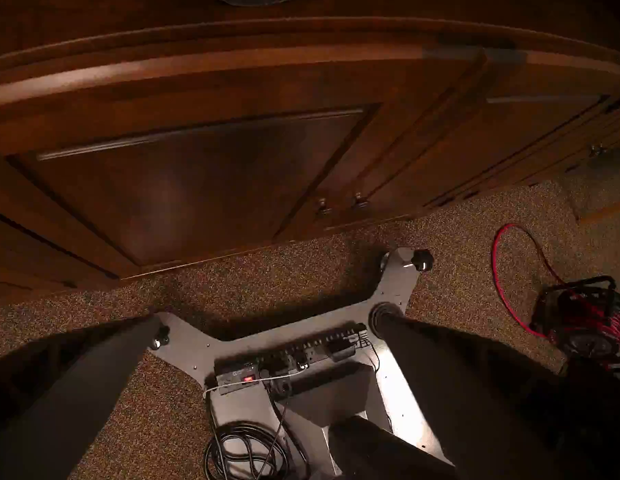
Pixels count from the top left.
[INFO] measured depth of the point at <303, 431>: 68.6 cm
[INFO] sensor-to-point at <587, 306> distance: 99.9 cm
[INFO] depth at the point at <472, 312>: 107.7 cm
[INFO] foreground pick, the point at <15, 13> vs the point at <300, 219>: the point at <15, 13>
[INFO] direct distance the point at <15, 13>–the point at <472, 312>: 122.1 cm
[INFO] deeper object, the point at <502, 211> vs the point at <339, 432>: the point at <502, 211>
